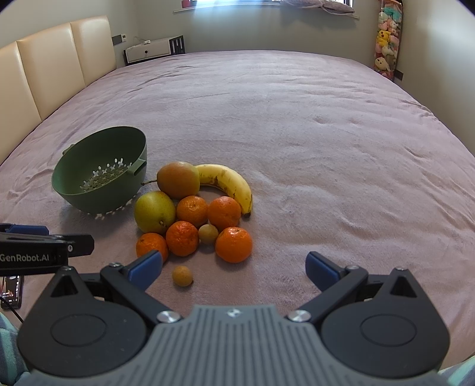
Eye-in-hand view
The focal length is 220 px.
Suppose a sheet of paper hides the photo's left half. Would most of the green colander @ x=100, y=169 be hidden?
Yes.
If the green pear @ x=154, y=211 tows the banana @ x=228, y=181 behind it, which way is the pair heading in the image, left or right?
Left.
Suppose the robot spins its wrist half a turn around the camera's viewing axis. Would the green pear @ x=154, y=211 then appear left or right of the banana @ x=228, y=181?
Right.
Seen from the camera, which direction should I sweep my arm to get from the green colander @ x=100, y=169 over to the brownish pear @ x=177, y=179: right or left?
Right.
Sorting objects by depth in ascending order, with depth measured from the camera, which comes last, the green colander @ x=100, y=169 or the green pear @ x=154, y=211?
The green colander.
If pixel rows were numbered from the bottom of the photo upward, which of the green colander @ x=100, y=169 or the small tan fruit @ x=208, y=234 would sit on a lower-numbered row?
The small tan fruit.
